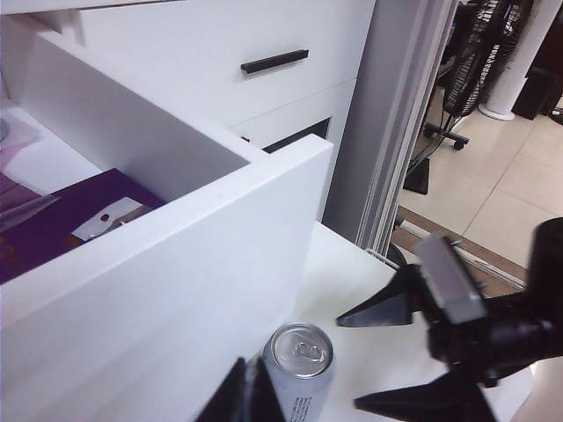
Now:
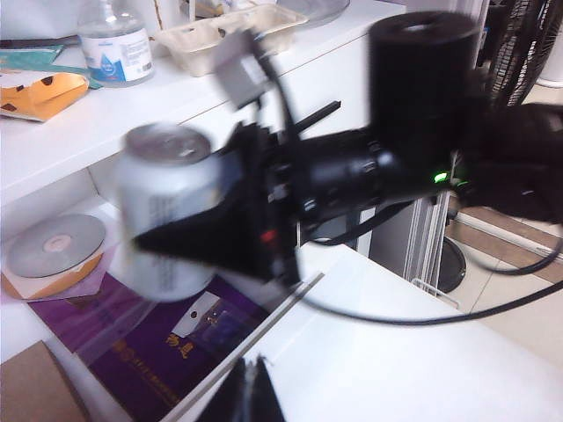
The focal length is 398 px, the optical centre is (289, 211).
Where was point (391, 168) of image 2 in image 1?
moved
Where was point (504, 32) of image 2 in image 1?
[469, 33]
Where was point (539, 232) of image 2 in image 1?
[478, 247]
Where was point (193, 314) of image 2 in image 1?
[104, 217]
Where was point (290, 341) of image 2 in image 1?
[229, 203]
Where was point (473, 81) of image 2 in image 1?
moved
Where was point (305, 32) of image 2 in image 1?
out of view
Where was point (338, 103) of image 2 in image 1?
[304, 52]
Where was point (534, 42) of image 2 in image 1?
[497, 46]
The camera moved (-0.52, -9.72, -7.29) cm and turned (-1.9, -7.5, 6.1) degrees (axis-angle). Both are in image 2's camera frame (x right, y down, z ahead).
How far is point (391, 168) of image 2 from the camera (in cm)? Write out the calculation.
Match in image 1: it moved, so can't triangulate
Depth by eye ≈ 25.1 cm
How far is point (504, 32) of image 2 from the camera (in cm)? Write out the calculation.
Match in image 1: (469, 33)
Lens distortion: small
Without the rotation = (469, 33) rotated by (1.9, 7.5, -6.1) degrees = (517, -19)
Disparity in y = -19 - 32 = -51 px
Pixels from centre = -19 - 211 = -230 px
Depth = (focal length · move down - pixels from centre · move ahead) / disparity = (398 · (-9.72) - (-230) · (-7.29)) / (-51) = (-3868.56 - 1676.7) / (-51) = -5545.26 / (-51) = 108.7 cm
